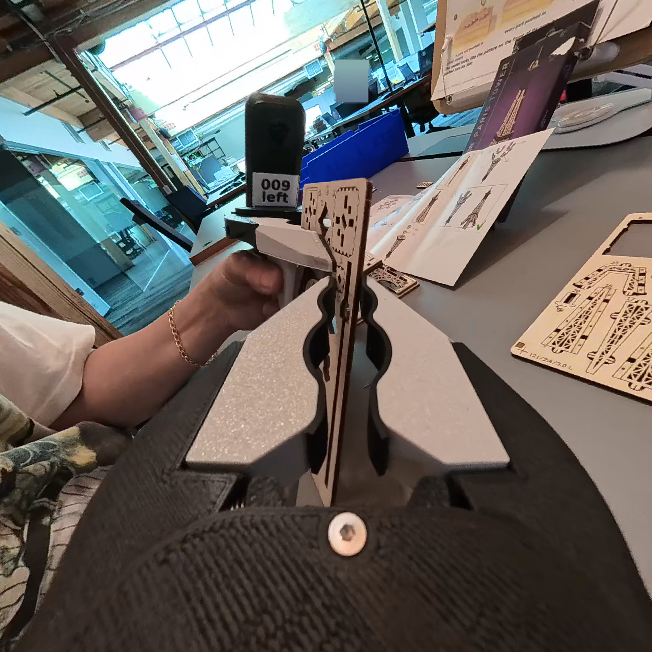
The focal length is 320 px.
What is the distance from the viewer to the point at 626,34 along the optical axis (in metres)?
0.240

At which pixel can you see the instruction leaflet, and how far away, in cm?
[463,214], 30.3 cm

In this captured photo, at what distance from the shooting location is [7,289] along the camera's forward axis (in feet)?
2.644

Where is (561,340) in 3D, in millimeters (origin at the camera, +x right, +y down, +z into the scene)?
(138, 8, 182)

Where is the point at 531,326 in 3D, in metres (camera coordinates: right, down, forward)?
(0.132, 0.000, 0.200)

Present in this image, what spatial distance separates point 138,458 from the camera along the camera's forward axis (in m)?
0.068

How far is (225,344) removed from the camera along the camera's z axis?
1.334 ft

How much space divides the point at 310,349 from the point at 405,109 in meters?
3.985

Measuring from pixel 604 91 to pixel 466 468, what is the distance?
1.008 metres

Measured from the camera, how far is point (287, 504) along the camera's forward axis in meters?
0.183

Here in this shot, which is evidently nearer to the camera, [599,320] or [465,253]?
[599,320]

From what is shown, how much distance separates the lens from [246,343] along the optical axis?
9.6cm

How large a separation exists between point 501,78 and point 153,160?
558.9 cm

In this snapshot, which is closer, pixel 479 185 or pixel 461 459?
pixel 461 459

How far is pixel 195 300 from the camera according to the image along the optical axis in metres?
0.310

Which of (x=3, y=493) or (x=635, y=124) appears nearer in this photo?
(x=3, y=493)

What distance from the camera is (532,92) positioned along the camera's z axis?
11.45 inches

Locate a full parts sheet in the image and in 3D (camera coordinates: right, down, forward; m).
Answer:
[647, 318], at (0.175, -0.004, 0.165)

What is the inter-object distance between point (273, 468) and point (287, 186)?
25.5 cm
